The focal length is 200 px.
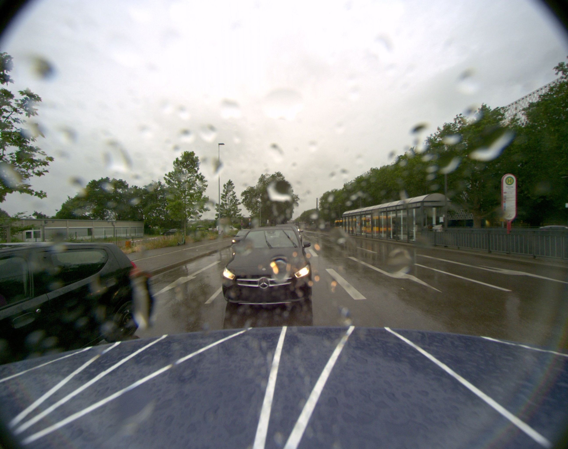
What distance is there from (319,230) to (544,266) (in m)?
40.6

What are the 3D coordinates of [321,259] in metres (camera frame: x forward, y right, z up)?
(9.51, 1.72, -1.57)

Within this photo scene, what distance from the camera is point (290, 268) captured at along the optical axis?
3829 mm

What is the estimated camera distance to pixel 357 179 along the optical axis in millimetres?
66779

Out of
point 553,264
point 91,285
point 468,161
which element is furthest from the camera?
point 468,161

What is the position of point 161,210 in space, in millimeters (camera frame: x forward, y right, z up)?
(54397, -33744, 4432)

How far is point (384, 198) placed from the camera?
5580 cm

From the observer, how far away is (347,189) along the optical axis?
6601 cm

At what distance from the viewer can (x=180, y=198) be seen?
19.1 m

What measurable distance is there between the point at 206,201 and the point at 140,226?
46.4 meters

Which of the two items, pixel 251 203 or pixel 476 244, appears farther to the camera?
pixel 251 203

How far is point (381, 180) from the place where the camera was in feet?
164

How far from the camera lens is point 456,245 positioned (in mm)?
9669

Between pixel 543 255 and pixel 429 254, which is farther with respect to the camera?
pixel 429 254

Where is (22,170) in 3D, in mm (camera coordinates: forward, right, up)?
(7529, -9935, 2106)

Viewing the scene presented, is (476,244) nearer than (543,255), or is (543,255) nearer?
(543,255)

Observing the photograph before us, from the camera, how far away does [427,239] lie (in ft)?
38.4

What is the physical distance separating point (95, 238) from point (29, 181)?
128 ft

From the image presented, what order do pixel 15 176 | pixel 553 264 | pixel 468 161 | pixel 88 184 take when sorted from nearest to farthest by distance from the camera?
pixel 553 264 < pixel 15 176 < pixel 468 161 < pixel 88 184

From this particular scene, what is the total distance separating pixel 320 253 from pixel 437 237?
638cm

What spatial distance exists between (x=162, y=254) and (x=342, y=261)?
10.1 meters

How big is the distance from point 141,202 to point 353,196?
64406 millimetres

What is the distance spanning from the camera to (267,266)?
152 inches
